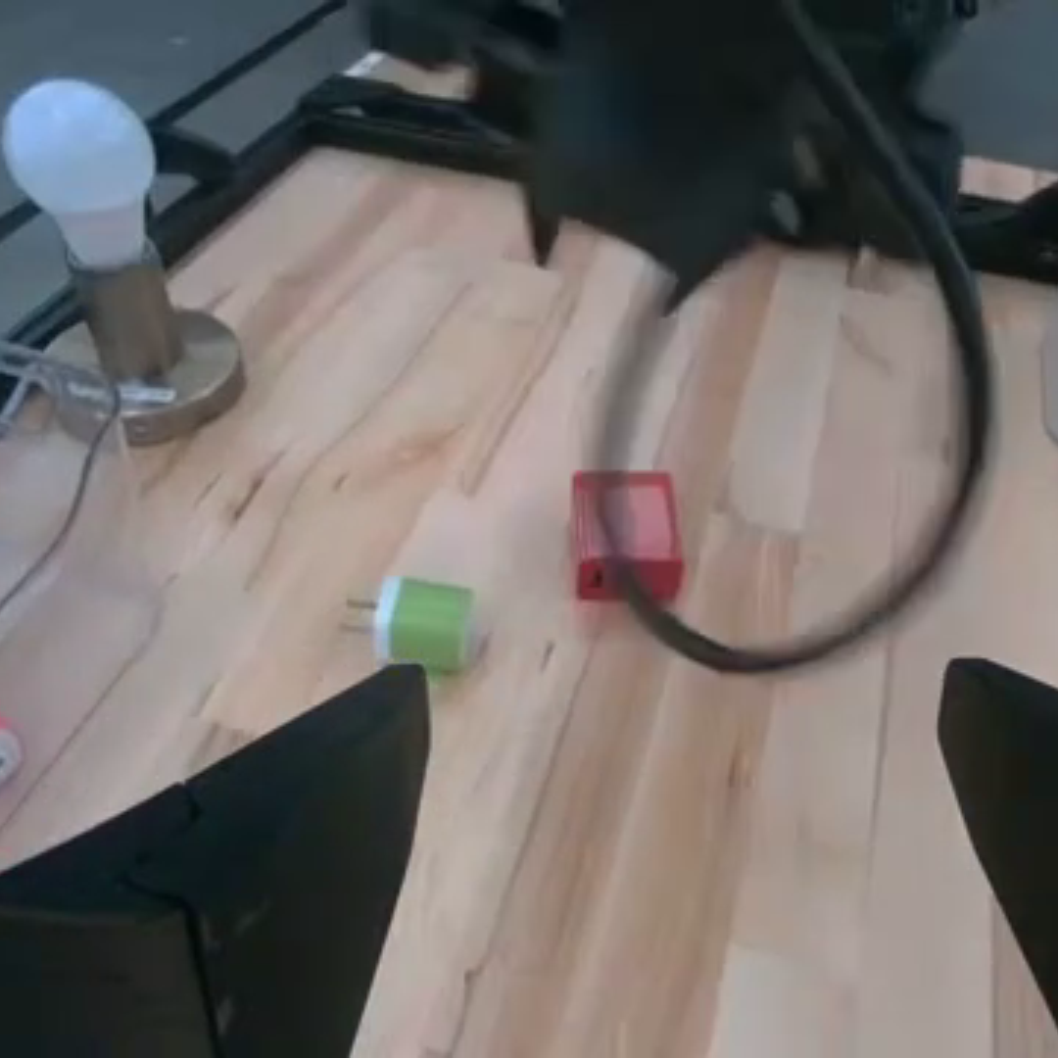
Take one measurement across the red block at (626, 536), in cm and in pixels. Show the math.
True size ≈ 4.7 cm
Opposite edges: (574, 536), (680, 536)
Size in the image = 680 − 574 = 106 px
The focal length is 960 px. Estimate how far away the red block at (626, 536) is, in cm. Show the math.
Distance from the camera = focal length × true size ÷ size in the image = 960 × 4.7 ÷ 106 = 42.6 cm
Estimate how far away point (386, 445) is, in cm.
49.6
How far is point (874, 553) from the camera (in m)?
0.47
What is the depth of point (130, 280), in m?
0.46
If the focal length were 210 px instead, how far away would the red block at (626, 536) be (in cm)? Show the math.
Distance from the camera = focal length × true size ÷ size in the image = 210 × 4.7 ÷ 106 = 9.3 cm
